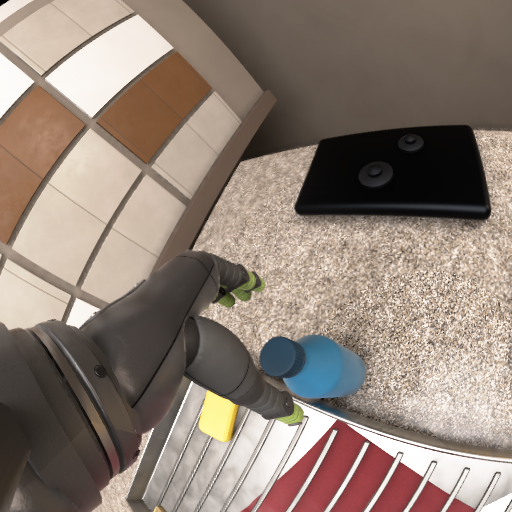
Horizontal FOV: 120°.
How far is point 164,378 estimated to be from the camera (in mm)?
69

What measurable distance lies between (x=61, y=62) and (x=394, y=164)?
1022 mm

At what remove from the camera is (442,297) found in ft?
0.917

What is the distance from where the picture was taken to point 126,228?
717mm

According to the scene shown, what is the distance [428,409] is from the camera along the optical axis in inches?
8.59

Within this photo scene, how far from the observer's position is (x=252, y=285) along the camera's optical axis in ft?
0.646

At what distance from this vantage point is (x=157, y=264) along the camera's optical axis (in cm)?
79.5

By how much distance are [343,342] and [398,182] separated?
29.5 cm

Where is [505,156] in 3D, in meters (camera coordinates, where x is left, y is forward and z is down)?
(-0.495, 0.271, -0.198)

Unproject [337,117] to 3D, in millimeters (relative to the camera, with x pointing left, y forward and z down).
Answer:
(-644, 1641, -1094)

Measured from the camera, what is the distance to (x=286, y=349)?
0.182 m

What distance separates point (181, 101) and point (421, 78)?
146.1cm

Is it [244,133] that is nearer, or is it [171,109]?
[171,109]

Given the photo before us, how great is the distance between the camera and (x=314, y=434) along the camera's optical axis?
0.285 metres

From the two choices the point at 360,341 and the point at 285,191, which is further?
the point at 285,191

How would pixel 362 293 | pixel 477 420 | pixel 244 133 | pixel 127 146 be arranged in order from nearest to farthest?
1. pixel 477 420
2. pixel 362 293
3. pixel 127 146
4. pixel 244 133

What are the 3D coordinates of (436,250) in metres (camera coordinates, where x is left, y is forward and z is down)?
(-0.287, 0.315, -0.009)

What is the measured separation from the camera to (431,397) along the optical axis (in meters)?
0.224

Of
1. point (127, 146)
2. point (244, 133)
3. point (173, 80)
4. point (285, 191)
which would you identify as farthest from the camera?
point (244, 133)

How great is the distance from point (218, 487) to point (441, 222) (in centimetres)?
61.6

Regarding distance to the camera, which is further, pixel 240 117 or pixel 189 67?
pixel 240 117

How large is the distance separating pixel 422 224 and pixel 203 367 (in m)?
0.413

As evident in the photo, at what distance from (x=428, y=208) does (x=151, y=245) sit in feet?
2.606
